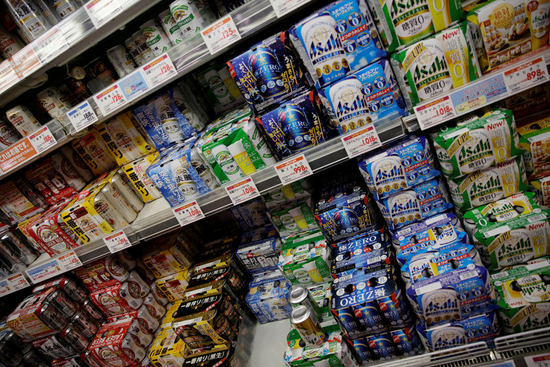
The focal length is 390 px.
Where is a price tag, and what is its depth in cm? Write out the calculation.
Position in the image: (434, 112)
Edges: (417, 119), (452, 105)
Apparent size = sqrt((452 - 417)^2 + (119 - 105)^2) = 38 px
True size ≈ 8.2 cm
Distance = focal length * true size / apparent size = 390 * 8.2 / 38 = 84.2 cm
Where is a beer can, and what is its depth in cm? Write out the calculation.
Position in the image: (308, 326)
Edges: (295, 307), (320, 346)
Apparent size = sqrt((320 - 295)^2 + (346 - 307)^2) = 46 px
True size ≈ 11.3 cm
Distance = focal length * true size / apparent size = 390 * 11.3 / 46 = 95.8 cm
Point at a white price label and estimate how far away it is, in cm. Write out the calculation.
Position in the image: (361, 141)
Edges: (344, 147), (377, 135)
Apparent size = sqrt((377 - 344)^2 + (147 - 135)^2) = 35 px
True size ≈ 8.3 cm
Distance = focal length * true size / apparent size = 390 * 8.3 / 35 = 92.5 cm
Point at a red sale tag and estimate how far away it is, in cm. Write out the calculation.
Position in the image: (293, 169)
Edges: (277, 174), (309, 164)
Apparent size = sqrt((309 - 277)^2 + (174 - 164)^2) = 34 px
True size ≈ 8.1 cm
Distance = focal length * true size / apparent size = 390 * 8.1 / 34 = 92.9 cm
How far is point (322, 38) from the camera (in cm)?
86.7
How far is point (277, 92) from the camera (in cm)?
94.2
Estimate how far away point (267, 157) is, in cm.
100.3
